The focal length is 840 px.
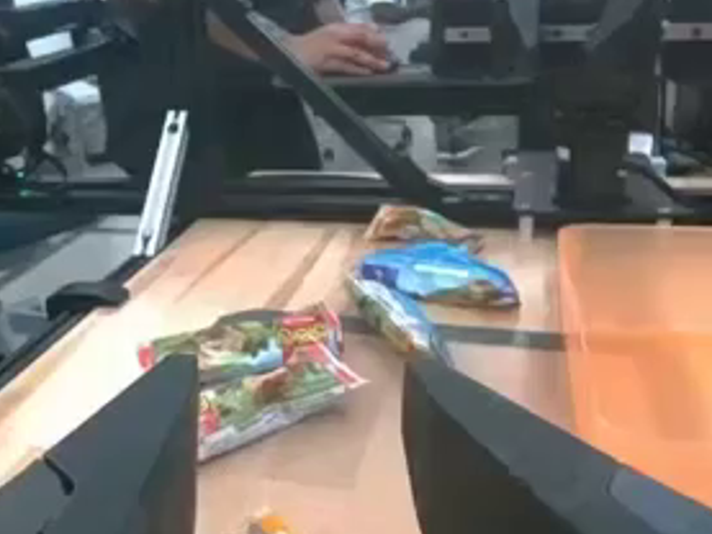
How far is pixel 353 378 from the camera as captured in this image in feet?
1.535

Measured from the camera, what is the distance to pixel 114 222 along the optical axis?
0.825m

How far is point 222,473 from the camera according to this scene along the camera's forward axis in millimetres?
409

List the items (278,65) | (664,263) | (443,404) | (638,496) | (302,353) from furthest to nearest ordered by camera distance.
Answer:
1. (278,65)
2. (664,263)
3. (302,353)
4. (443,404)
5. (638,496)

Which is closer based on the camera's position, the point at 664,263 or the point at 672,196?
the point at 664,263

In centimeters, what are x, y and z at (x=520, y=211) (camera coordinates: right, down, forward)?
(13.4, -4.7, 73.2)

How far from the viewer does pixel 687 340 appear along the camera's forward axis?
55.0 centimetres

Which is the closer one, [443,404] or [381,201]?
[443,404]

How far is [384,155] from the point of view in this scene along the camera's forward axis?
75.3cm

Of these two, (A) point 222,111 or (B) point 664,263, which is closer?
(B) point 664,263

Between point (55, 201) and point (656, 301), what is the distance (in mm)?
580

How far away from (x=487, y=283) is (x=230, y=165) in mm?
333

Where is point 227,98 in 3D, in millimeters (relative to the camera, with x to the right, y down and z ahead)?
(-127, -165, 802)

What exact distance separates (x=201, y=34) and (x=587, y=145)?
34.9cm

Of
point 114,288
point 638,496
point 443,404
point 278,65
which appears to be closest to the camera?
point 638,496

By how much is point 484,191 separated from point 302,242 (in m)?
0.185

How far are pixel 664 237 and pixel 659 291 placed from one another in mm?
35

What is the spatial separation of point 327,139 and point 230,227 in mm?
143

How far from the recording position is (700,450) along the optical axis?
0.323 m

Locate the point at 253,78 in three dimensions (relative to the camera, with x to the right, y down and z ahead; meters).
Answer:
(-0.102, -0.185, 0.805)

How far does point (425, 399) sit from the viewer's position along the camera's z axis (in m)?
0.098

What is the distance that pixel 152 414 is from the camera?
0.084 meters

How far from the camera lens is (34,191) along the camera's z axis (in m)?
0.859
